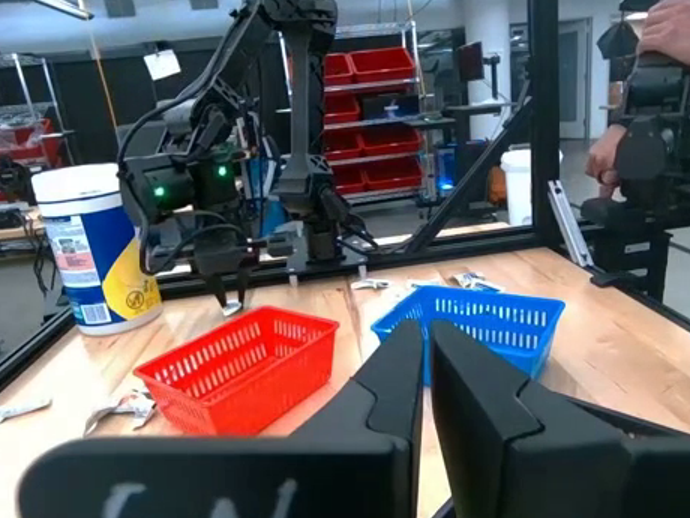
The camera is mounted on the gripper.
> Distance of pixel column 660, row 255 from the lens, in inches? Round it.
Around 29 in.
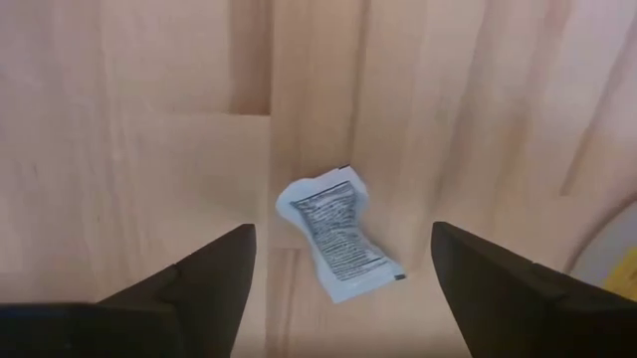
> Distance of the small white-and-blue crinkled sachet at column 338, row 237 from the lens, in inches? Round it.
Around 5 in.
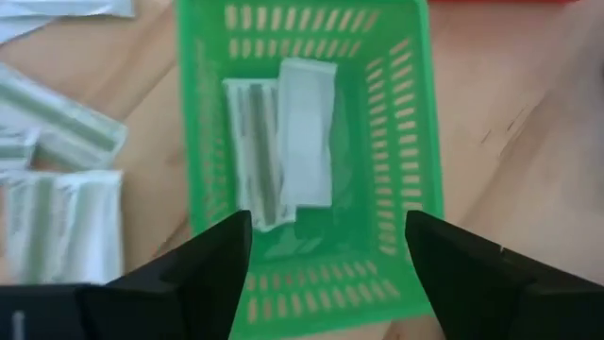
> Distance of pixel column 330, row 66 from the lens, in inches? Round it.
Around 7 in.
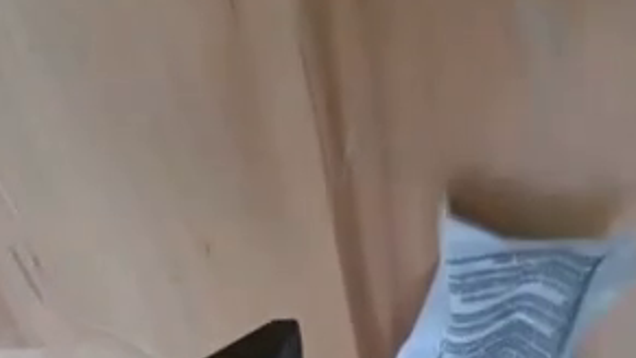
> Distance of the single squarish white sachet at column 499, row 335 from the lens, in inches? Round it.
Around 5 in.
